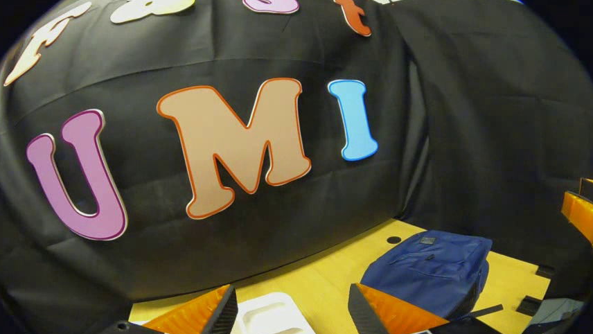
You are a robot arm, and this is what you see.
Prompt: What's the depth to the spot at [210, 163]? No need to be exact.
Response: 46 centimetres.

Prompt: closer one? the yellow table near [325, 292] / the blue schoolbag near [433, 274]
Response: The blue schoolbag.

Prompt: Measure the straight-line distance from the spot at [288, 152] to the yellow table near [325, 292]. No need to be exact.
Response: 46 centimetres.

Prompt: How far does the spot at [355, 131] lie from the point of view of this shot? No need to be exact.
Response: 68 centimetres.

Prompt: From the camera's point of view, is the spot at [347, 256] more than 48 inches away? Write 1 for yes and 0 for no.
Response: 0

